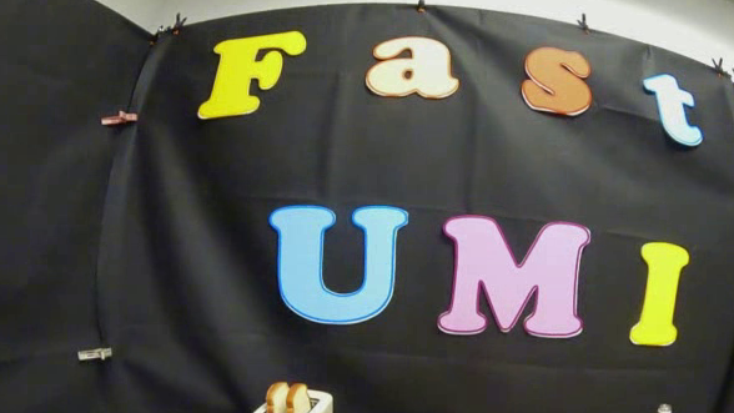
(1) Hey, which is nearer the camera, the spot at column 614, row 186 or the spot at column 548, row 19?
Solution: The spot at column 614, row 186 is in front.
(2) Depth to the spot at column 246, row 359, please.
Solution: 898 mm or so.
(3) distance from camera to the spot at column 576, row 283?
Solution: I'd say 842 mm.
